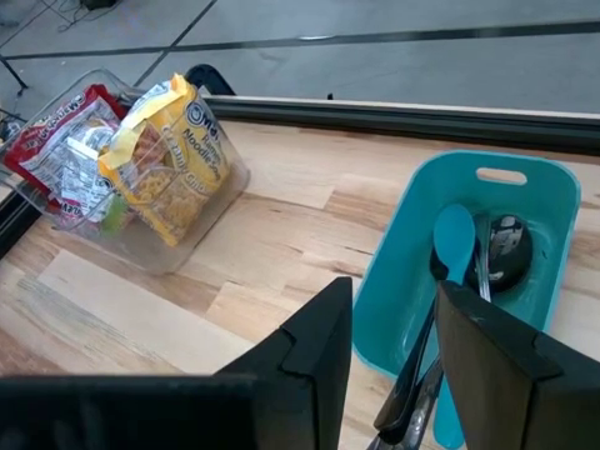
fingers to the blue spoon how far
Report lengths in cm. Leave out the unit.
Answer: 19
From this vantage point, how far off is the teal bin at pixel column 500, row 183, in cm? Leave out the unit.
Answer: 28
Give the lateral move that would center the gripper on the teal bin. Report lengths in cm.
Answer: right by 9
